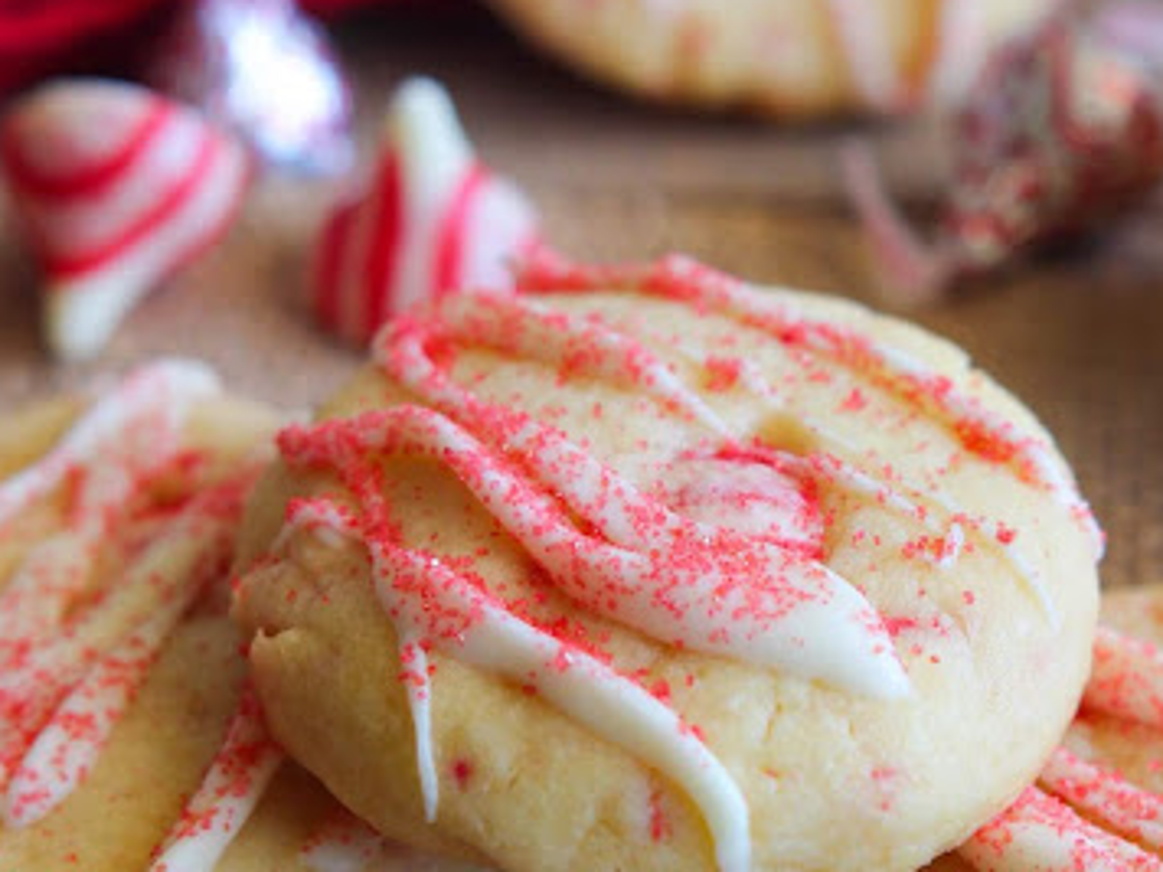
**Question:** Edge to edge, how wide is the candy cane kiss candy at (112, 197)?
**Answer:** 2.1 centimetres

**Question:** Could you estimate how far the foil candy wrapper at (262, 11) is from the camera?
**Answer:** 33.9 centimetres

**Question:** For this image, determine the depth of the candy cane kiss candy at (112, 197).
**Answer:** 31.7 centimetres

**Question:** How much distance separates the camera from the cookie with white drizzle at (671, 589)?
**Answer:** 22.6 centimetres

